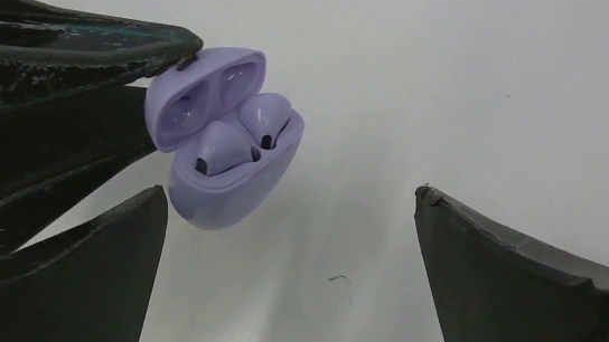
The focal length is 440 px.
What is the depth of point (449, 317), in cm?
11.7
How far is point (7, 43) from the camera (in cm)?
10.6
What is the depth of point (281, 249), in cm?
23.5
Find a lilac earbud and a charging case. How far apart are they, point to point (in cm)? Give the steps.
Lilac earbud: at (266, 113), depth ≈ 12.9 cm
Charging case: at (207, 93), depth ≈ 12.3 cm
Offset in the image plane ≈ 1.7 cm
Depth offset = 12.9 - 12.3 = 0.6 cm
Straight-line distance = sqrt(offset in the image plane^2 + depth offset^2) = sqrt(1.7^2 + 0.6^2) = 1.8 cm
